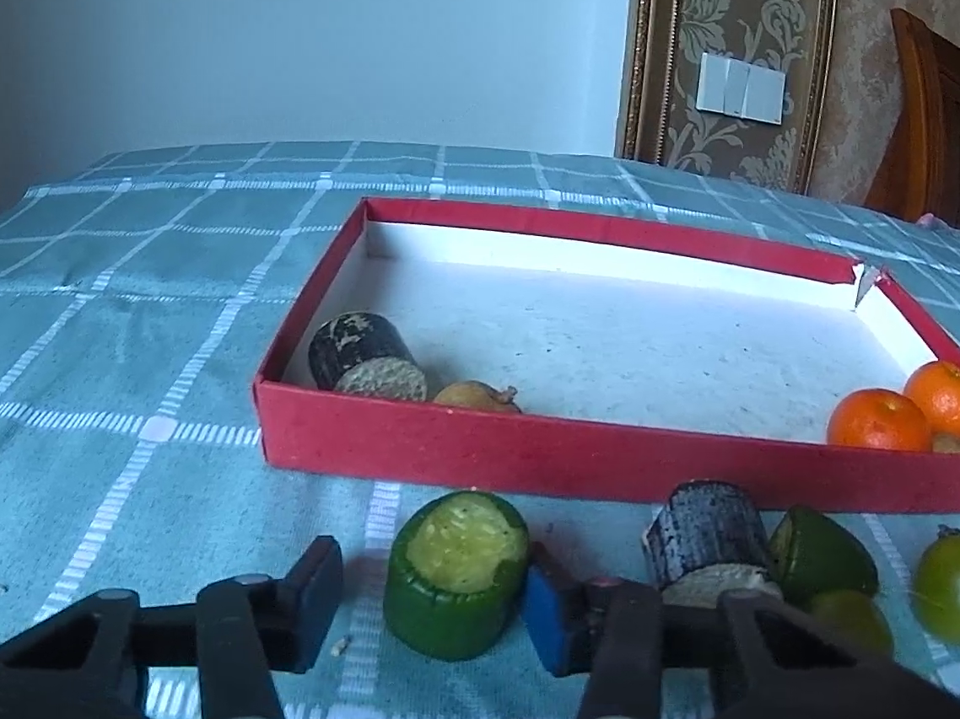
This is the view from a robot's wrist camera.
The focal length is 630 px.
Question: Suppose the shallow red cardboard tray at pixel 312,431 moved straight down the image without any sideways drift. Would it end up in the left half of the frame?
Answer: yes

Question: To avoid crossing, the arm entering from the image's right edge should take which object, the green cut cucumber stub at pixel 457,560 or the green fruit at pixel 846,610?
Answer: the green fruit

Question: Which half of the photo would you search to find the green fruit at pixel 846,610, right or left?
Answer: right

